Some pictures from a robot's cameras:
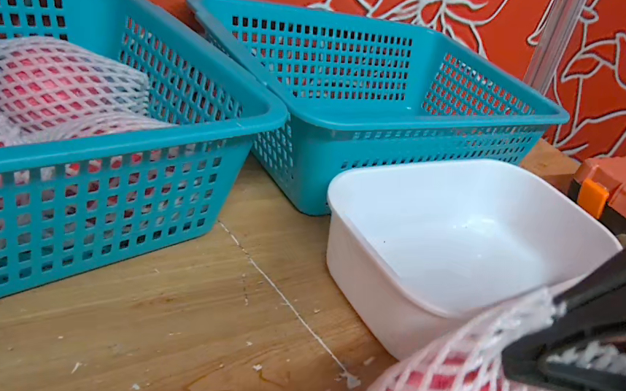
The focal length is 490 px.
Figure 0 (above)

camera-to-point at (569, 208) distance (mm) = 429
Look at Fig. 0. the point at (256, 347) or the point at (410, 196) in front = point at (256, 347)
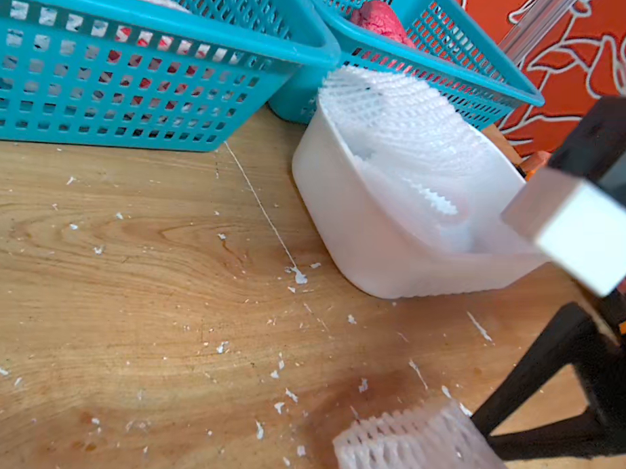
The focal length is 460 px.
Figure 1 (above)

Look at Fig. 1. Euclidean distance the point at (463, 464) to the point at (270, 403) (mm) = 93
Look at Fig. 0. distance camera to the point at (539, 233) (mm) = 453
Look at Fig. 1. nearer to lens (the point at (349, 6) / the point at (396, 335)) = point at (396, 335)
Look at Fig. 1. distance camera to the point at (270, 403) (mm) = 232
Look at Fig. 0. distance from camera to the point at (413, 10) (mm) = 680
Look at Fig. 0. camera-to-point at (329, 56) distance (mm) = 621
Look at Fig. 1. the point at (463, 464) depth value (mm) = 201
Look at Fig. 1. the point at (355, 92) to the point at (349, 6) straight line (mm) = 365
